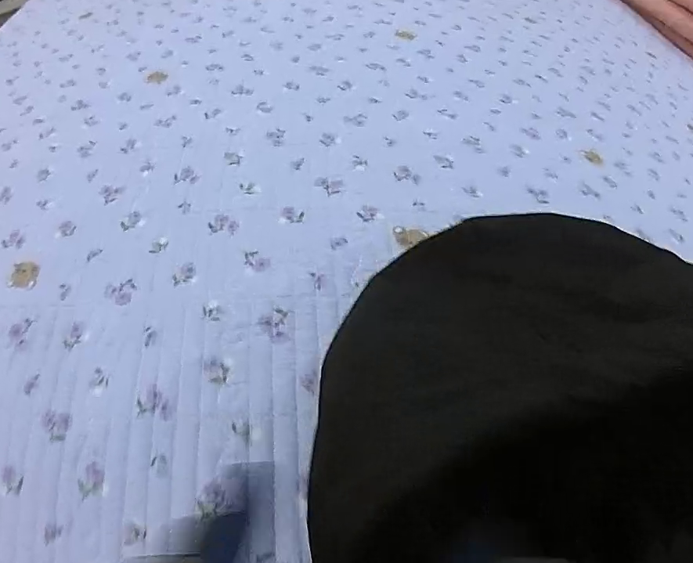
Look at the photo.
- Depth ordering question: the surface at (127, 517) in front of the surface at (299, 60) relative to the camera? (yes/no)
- yes
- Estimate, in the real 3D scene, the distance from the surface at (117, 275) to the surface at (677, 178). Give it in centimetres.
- 45.4 centimeters
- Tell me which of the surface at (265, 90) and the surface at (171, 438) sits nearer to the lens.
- the surface at (171, 438)
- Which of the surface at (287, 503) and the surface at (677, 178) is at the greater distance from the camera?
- the surface at (677, 178)
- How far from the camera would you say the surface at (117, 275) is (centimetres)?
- 24.6 centimeters
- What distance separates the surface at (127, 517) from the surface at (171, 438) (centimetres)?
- 4.1 centimeters
